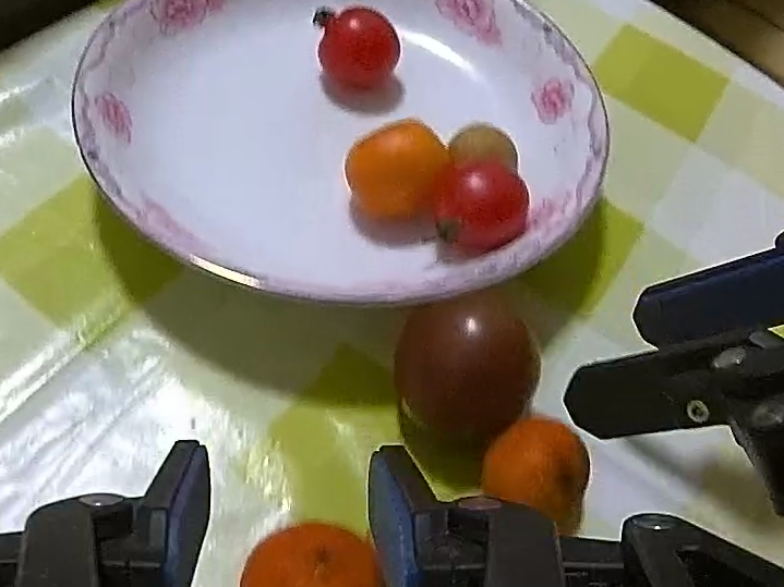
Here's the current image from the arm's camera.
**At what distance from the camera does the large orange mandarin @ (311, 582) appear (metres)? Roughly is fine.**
Roughly 0.17m

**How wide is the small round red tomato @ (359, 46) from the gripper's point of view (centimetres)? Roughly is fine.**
Roughly 3cm

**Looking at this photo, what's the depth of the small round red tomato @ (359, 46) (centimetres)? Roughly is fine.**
Roughly 28cm

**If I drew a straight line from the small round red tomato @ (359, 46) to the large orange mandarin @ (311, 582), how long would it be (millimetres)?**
Roughly 186mm

